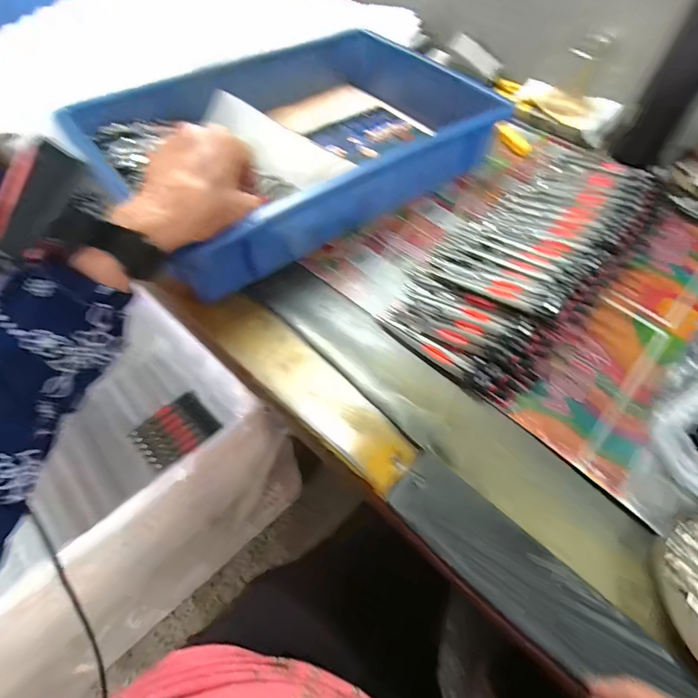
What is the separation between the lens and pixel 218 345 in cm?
32.9

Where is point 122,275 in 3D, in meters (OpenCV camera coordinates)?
(-0.149, -0.049, 0.256)

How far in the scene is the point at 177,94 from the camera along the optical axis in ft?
1.477

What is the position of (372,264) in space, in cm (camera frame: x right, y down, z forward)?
(2.3, -8.6, 39.5)

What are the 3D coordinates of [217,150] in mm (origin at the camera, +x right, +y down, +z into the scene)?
(-92, -138, 271)

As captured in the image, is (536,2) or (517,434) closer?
(517,434)

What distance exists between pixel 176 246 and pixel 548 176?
422 mm

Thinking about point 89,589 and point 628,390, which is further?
point 89,589

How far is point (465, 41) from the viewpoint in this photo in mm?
581

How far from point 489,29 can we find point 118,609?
3.283ft

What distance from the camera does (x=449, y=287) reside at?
36.4 centimetres

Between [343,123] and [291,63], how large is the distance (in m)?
0.095

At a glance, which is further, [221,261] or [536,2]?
[536,2]

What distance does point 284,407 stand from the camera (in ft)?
1.024

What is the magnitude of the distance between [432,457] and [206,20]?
3.010ft

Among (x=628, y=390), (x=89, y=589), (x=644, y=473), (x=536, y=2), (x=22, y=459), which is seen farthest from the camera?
(x=536, y=2)

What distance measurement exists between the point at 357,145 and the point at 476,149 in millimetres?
154

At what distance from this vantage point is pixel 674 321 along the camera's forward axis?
0.371 metres

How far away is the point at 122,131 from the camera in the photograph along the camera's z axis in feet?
1.378

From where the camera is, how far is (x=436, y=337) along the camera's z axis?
1.107ft

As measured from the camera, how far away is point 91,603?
0.444 metres

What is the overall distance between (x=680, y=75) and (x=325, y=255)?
0.457m

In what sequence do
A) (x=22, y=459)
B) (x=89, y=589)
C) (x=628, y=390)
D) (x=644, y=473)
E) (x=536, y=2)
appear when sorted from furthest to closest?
(x=536, y=2) > (x=89, y=589) > (x=628, y=390) > (x=644, y=473) > (x=22, y=459)
